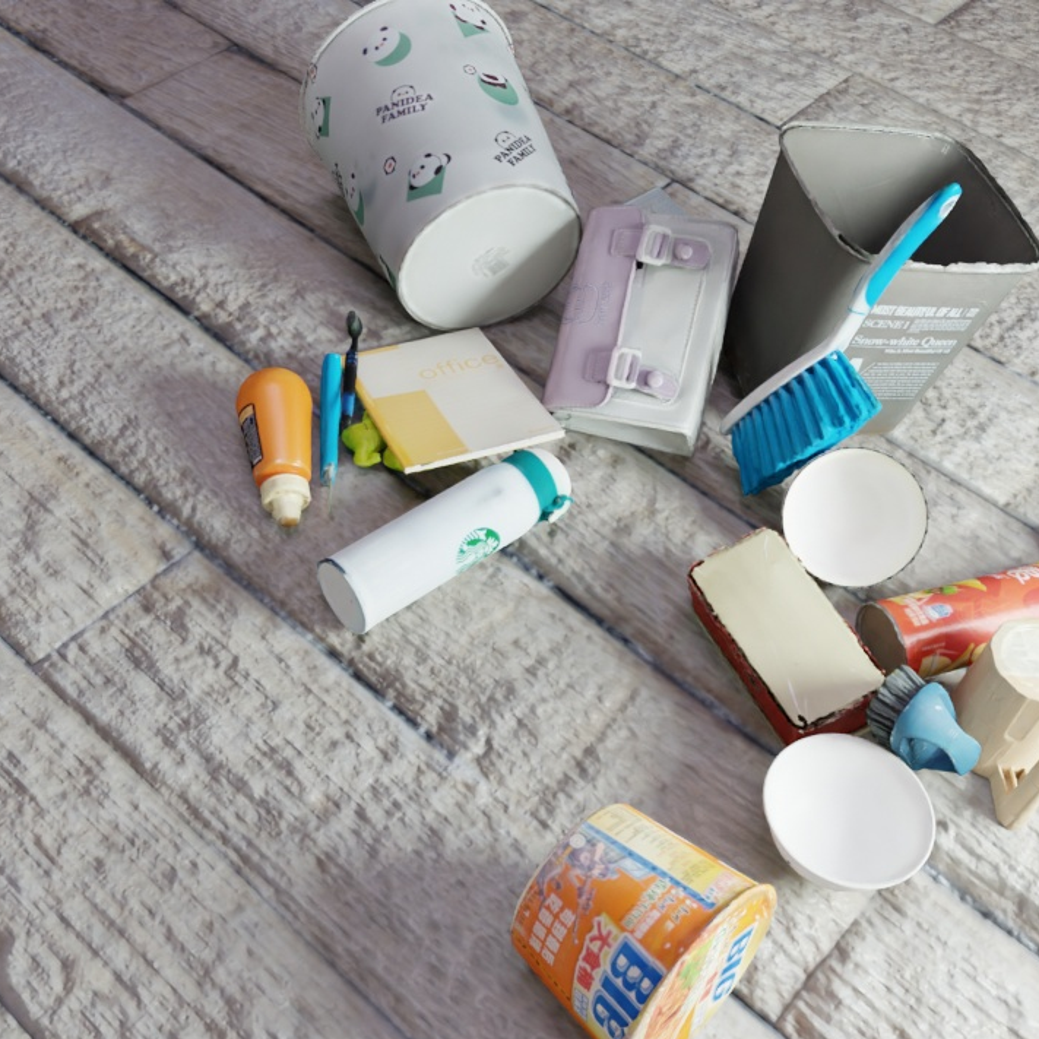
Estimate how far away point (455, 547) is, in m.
1.060
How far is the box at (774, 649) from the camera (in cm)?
103.0
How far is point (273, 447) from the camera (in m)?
1.118
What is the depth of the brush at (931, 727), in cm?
96.2
